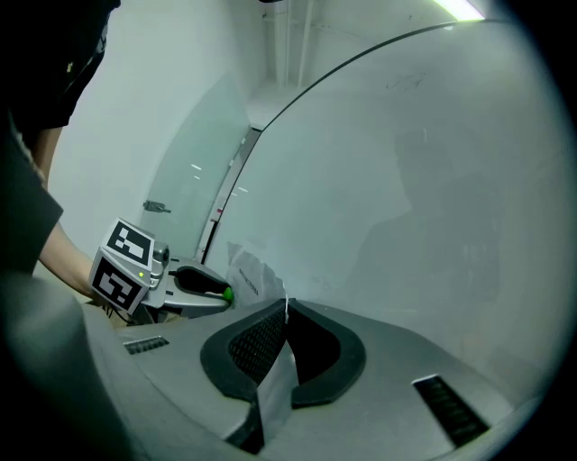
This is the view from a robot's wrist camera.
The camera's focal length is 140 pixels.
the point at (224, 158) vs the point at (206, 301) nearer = point at (206, 301)
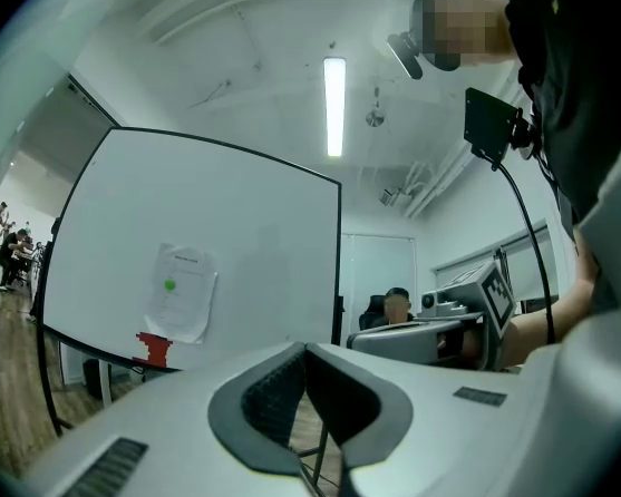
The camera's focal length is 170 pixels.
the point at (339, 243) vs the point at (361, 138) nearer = point at (339, 243)
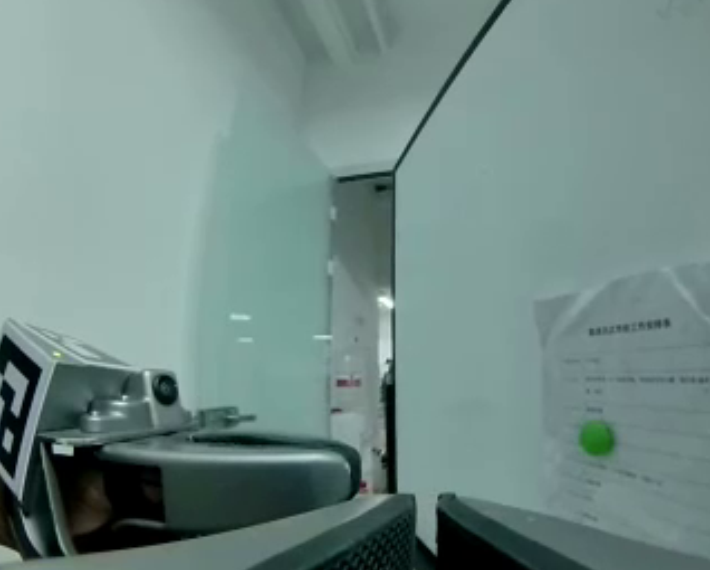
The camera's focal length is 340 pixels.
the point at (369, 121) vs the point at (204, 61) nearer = point at (204, 61)
